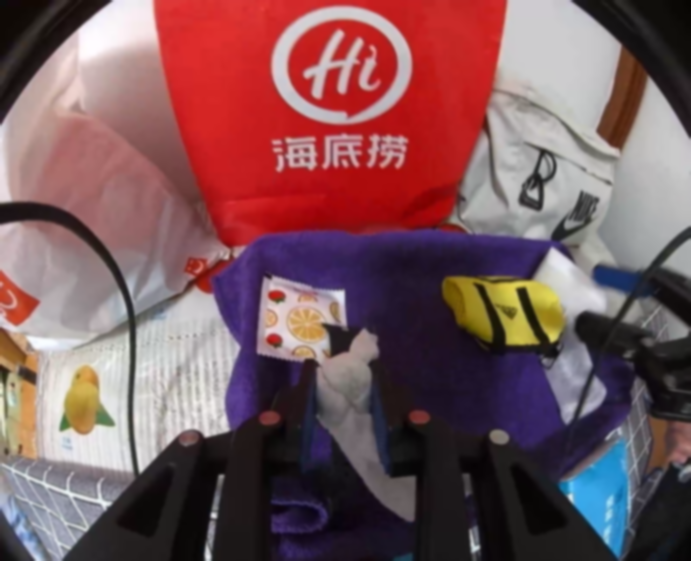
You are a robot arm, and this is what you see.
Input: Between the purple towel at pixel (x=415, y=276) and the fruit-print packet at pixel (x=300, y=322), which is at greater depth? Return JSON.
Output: {"answer": "purple towel"}
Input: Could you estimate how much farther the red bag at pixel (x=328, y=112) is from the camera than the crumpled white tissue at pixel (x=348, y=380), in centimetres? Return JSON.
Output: {"answer_cm": 3}
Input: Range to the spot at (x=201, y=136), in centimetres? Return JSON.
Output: {"answer_cm": 14}
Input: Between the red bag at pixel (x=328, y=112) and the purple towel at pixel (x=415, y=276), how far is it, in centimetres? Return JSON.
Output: {"answer_cm": 15}
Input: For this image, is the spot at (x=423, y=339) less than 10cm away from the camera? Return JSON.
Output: {"answer": false}
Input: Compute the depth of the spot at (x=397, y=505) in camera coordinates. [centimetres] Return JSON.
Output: {"answer_cm": 9}
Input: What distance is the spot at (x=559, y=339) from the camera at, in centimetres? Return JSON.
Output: {"answer_cm": 17}
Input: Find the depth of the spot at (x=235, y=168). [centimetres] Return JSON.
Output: {"answer_cm": 17}
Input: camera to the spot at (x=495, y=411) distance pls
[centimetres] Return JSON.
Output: {"answer_cm": 16}
